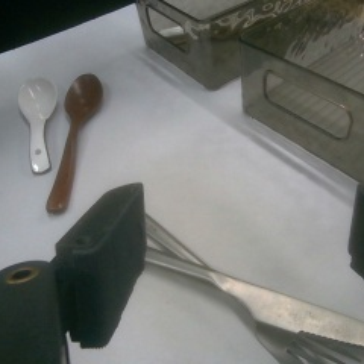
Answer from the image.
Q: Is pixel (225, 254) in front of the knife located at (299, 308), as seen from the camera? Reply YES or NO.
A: NO
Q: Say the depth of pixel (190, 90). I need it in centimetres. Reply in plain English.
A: Approximately 36.3 cm.
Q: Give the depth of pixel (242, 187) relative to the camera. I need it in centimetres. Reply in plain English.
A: Depth: 26.7 cm.
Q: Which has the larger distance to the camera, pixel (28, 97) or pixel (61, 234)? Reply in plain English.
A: Farther: pixel (28, 97)
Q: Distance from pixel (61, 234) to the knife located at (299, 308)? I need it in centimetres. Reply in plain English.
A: 18.5 cm or so.
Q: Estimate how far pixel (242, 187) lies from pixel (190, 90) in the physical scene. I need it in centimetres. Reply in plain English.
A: approx 14.8 cm
